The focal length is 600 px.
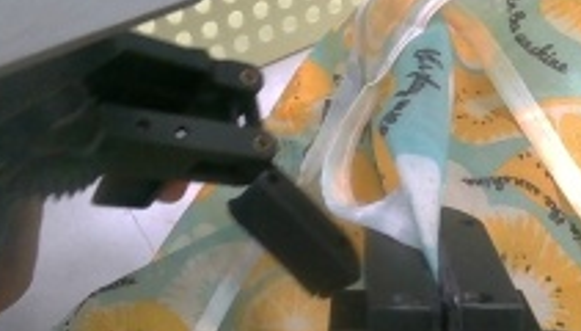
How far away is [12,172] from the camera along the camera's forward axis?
0.472 feet

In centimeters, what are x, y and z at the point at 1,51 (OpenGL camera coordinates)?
(-4.9, 1.9, -11.2)

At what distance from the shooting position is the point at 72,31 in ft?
0.389

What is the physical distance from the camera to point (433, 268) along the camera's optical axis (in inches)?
3.51

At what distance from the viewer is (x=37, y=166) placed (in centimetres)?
14.9

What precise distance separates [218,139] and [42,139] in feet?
0.140

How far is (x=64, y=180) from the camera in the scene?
0.156 m

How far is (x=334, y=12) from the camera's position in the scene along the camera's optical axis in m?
0.362

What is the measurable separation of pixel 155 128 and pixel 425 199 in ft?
0.260

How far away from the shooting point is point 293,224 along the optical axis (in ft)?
0.542

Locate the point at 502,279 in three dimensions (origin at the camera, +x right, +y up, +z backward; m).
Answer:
(0.030, -0.016, -0.081)

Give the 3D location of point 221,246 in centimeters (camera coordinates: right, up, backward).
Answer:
(-2.2, -2.7, -19.8)

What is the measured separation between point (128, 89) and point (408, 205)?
0.094m

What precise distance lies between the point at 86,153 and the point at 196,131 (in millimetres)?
28

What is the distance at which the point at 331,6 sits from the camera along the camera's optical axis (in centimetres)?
36.1

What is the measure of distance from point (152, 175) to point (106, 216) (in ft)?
0.497

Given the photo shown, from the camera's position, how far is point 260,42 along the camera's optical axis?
35.2 centimetres
